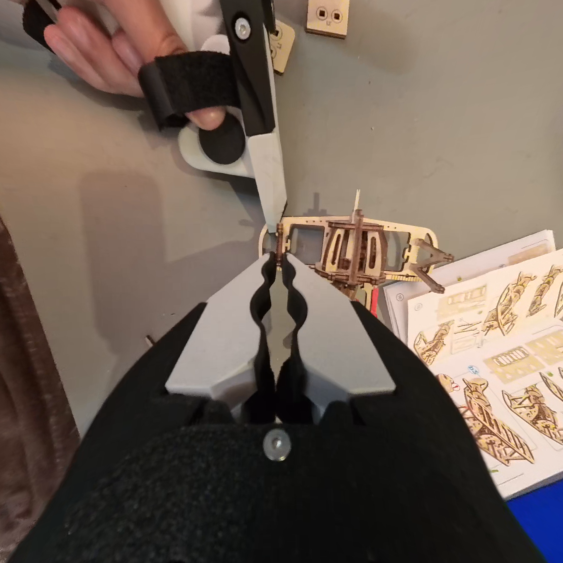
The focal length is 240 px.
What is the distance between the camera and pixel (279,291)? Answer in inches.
8 in.
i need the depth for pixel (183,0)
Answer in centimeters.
Close to 11 cm.
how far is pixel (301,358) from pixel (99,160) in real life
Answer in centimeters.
Somewhere around 19 cm.
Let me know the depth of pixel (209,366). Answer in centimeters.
Approximately 7 cm.
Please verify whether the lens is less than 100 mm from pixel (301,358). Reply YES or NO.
YES
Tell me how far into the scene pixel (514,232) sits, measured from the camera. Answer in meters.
Roughly 0.21 m.
